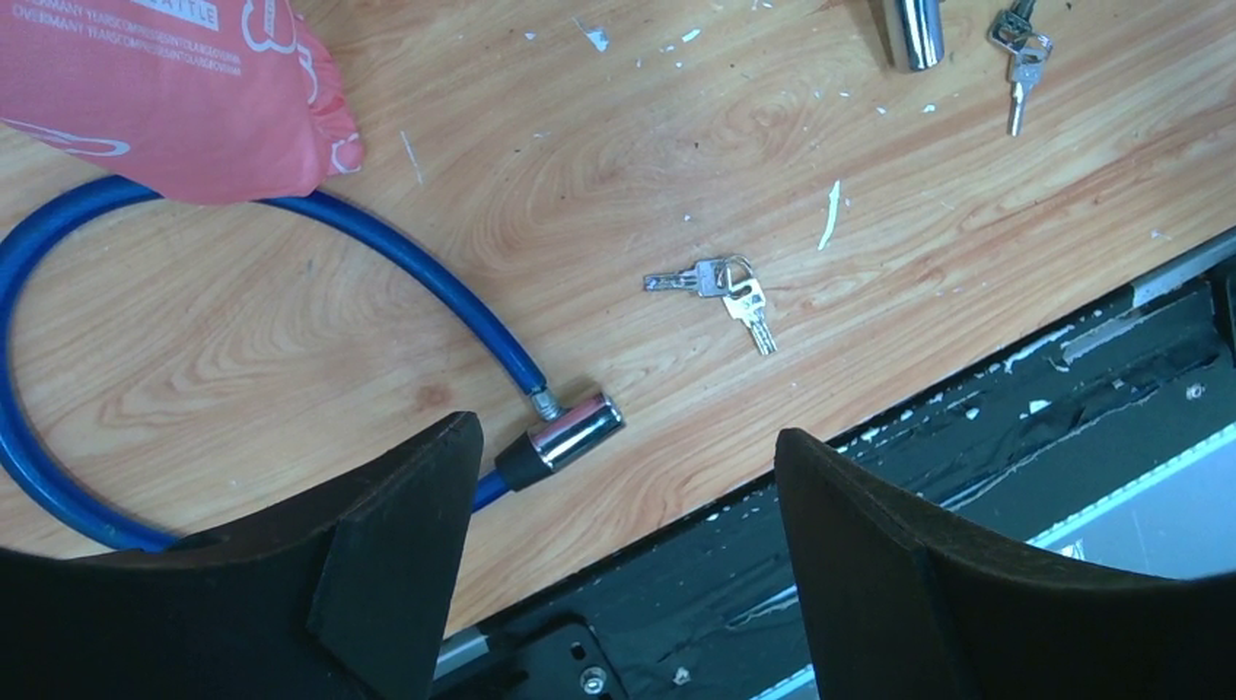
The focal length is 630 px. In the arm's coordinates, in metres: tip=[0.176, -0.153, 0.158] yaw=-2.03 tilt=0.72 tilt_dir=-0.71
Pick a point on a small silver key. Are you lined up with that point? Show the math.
Small silver key: at (701, 280)
Where the gripper would land if lowered straight down: (561, 338)
Offset right in the picture ≈ 0.065 m
Offset up in the picture ≈ 0.028 m
Picture right, in the arm's axes = (cos(yaw), sin(yaw)) = (cos(-2.03), sin(-2.03)) = (-0.443, -0.896)
Picture up, in the arm's axes = (-sin(yaw), cos(yaw)) = (0.896, -0.443)
Move = offset right × picture right + offset up × picture up = 0.065 × (-0.443, -0.896) + 0.028 × (0.896, -0.443) = (-0.004, -0.071) m
Target = tip + move = (0.176, -0.153) + (-0.004, -0.071) = (0.172, -0.224) m
Distance to move = √((-0.004)² + (-0.071)²) = 0.071 m
Lined up (within 0.02 m)? 0.071 ≥ 0.02, so no
